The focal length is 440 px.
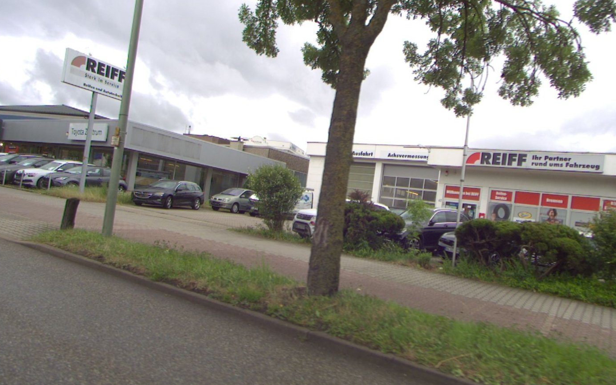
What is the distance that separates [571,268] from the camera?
10004 millimetres

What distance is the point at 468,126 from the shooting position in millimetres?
11399

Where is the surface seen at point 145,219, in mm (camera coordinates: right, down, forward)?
(-5511, 894, 15339)

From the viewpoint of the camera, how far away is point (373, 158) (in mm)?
28717

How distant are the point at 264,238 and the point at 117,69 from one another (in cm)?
1328

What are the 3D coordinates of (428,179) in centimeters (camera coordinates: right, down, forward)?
(758, -79, 2698)

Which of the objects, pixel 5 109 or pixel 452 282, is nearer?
pixel 452 282

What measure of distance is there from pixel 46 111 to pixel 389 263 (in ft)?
269

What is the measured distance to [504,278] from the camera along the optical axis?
9.99m

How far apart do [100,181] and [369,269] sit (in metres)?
18.4

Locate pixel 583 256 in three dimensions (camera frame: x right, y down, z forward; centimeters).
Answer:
(617, 138, 936)

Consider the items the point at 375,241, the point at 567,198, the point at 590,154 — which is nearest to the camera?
the point at 375,241

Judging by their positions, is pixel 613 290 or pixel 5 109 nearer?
pixel 613 290

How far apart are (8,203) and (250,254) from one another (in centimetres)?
957

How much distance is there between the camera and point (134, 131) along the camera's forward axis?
26.3m

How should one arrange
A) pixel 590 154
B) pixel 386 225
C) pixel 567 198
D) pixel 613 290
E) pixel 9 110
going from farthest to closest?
1. pixel 9 110
2. pixel 567 198
3. pixel 590 154
4. pixel 386 225
5. pixel 613 290

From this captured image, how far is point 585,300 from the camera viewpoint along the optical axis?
8.82 m

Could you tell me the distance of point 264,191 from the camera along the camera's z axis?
46.3ft

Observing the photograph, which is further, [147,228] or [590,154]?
[590,154]

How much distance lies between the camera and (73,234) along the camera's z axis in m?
9.16

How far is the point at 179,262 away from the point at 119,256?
1148 millimetres

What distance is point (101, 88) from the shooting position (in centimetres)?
2127

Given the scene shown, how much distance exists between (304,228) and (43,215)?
7.56m
